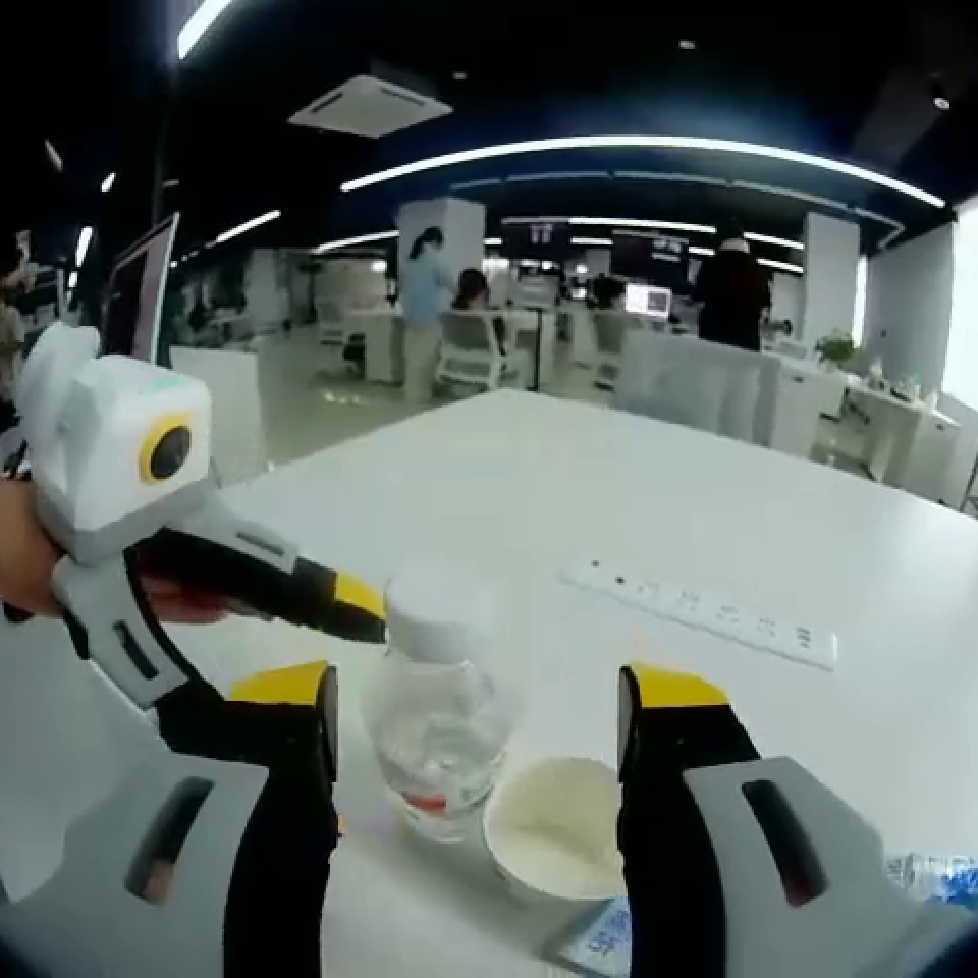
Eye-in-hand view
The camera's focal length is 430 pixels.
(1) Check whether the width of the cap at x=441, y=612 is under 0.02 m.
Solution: No.
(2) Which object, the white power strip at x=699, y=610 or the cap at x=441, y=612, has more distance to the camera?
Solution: The white power strip is the more distant one.
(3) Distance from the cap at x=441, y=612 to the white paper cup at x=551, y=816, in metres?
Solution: Straight line: 0.113 m.
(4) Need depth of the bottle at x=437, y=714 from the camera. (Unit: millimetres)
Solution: It's roughly 122 mm from the lens.
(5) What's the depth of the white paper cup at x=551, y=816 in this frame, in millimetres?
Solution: I'd say 133 mm.
